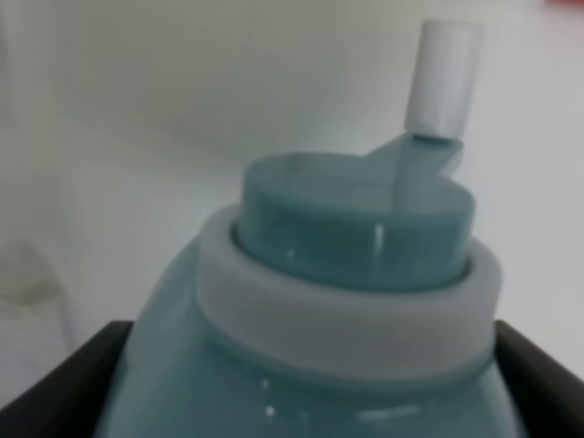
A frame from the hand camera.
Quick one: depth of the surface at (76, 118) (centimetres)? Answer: 21.6 centimetres
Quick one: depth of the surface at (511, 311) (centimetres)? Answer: 21.8 centimetres
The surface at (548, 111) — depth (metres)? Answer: 0.203 metres
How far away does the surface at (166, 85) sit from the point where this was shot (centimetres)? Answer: 21.0 centimetres
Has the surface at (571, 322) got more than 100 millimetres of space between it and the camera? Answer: yep
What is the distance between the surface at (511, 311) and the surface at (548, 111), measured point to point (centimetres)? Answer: 7.6 centimetres
